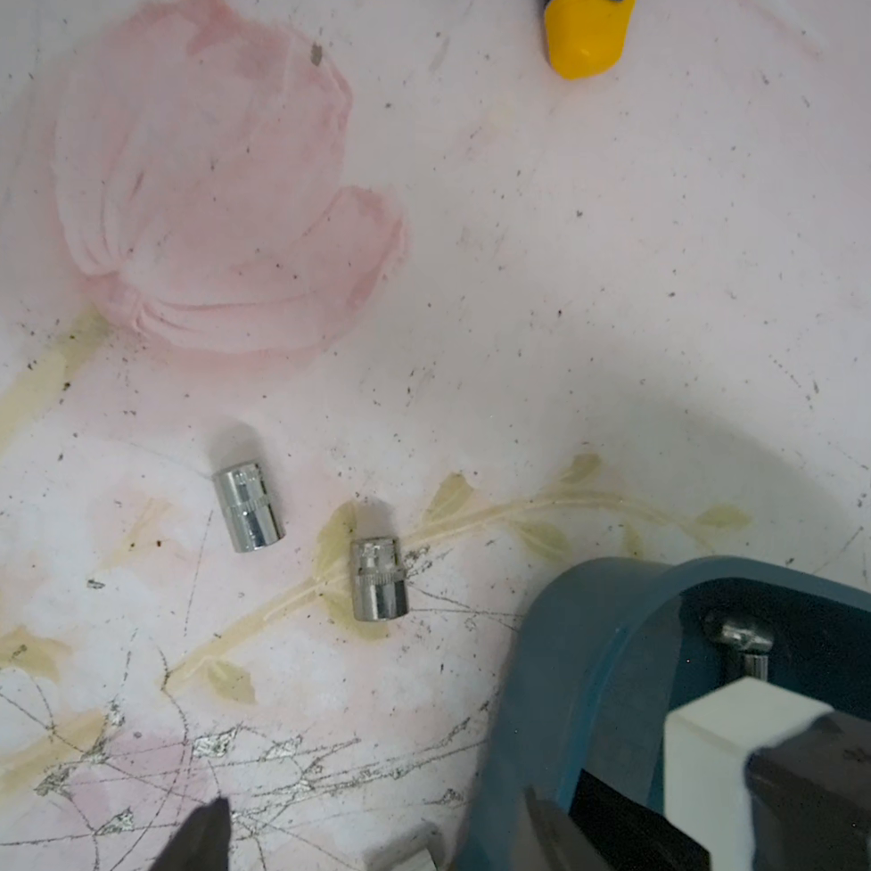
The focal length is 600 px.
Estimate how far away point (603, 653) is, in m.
0.171
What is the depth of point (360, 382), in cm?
21.4
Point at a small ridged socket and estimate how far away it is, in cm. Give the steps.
Position in the image: (247, 508)
Opposite edges: (233, 466), (260, 547)
Size in the image = √((260 − 233)² + (547 − 466)²) = 85 px
Physical size ≈ 2.6 cm
Depth = focal length × physical size ÷ size in the image = 600 × 2.6 ÷ 85 = 18.4 cm
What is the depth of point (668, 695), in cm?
25.9
